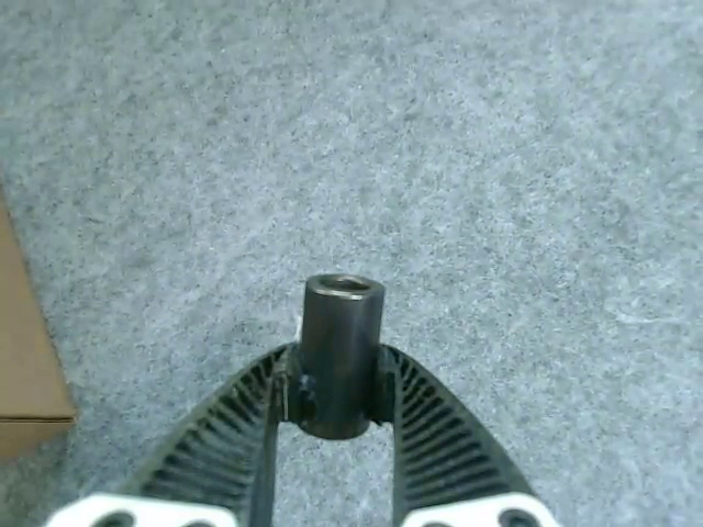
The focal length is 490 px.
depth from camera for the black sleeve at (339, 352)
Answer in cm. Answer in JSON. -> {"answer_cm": 11.6}
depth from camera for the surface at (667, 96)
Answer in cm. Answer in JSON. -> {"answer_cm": 22.0}
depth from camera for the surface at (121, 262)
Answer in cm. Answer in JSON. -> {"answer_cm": 23.4}
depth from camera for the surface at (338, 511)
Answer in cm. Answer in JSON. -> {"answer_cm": 18.9}
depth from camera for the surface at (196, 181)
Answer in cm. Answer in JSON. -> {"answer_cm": 24.2}
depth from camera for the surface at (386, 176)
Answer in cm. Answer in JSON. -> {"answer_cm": 22.8}
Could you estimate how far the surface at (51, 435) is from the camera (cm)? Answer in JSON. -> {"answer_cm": 21.1}
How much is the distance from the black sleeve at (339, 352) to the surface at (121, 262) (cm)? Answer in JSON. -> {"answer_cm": 16.1}
